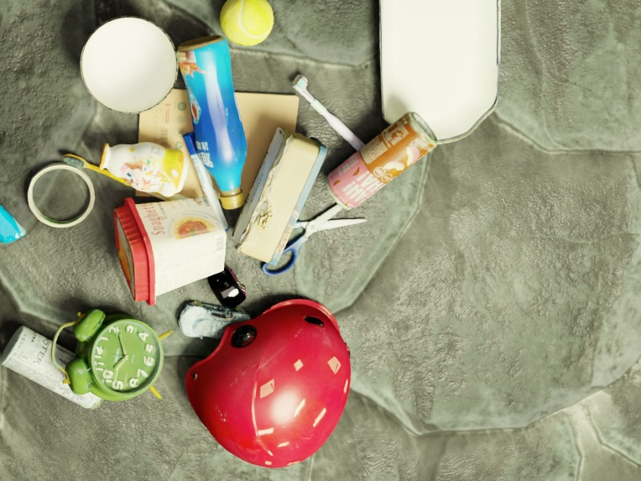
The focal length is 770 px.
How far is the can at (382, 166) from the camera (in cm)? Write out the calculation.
Endpoints: (333, 195), (426, 124)
True size ≈ 15.4 cm
Size in the image = √((426 - 333)² + (195 - 124)²) = 117 px
Depth = focal length · true size / size in the image = 770 · 15.4 / 117 = 101.4 cm
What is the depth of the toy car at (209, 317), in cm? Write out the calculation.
Endpoints: (183, 305), (250, 319)
True size ≈ 9.6 cm
Size in the image = √((250 - 183)² + (319 - 305)²) = 68 px
Depth = focal length · true size / size in the image = 770 · 9.6 / 68 = 108.7 cm
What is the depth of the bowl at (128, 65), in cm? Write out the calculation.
Endpoints: (80, 65), (177, 65)
True size ≈ 12.0 cm
Size in the image = 177 - 80 = 97 px
Depth = focal length · true size / size in the image = 770 · 12.0 / 97 = 95.3 cm
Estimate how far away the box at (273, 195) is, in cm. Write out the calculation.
Endpoints: (305, 136), (252, 257)
True size ≈ 17.1 cm
Size in the image = √((305 - 252)² + (257 - 136)²) = 132 px
Depth = focal length · true size / size in the image = 770 · 17.1 / 132 = 99.8 cm
